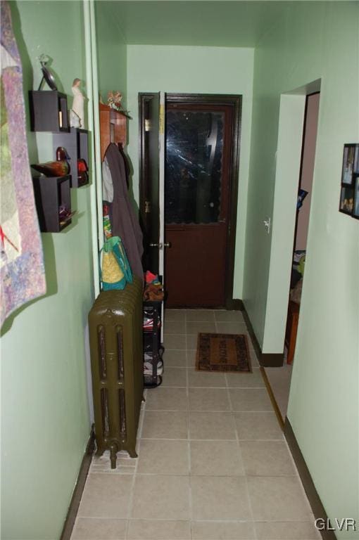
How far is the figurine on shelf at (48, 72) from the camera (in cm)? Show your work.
Opposite edges: (41, 54), (40, 88)
True span: about 12.0 cm
Span in pixels = sqrt((41 - 40)^2 + (88 - 54)^2) = 34 px
Focal length: about 430 px
Depth = focal length * true span / span in pixels = 430 * 12.0 / 34 = 151.8 cm
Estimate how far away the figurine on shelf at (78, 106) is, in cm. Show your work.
Opposite edges: (77, 78), (77, 127)
True span: about 22.9 cm
Span in pixels = 127 - 78 = 49 px
Depth = focal length * true span / span in pixels = 430 * 22.9 / 49 = 201.0 cm
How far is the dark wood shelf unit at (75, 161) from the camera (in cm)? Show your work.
Opposite edges: (71, 128), (72, 187)
True span: about 25.0 cm
Span in pixels = sqrt((72 - 71)^2 + (187 - 128)^2) = 59 px
Depth = focal length * true span / span in pixels = 430 * 25.0 / 59 = 182.2 cm
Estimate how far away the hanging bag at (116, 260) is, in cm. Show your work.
Opposite edges: (114, 236), (117, 289)
True span: about 30.9 cm
Span in pixels = sqrt((117 - 114)^2 + (289 - 236)^2) = 53 px
Depth = focal length * true span / span in pixels = 430 * 30.9 / 53 = 250.7 cm
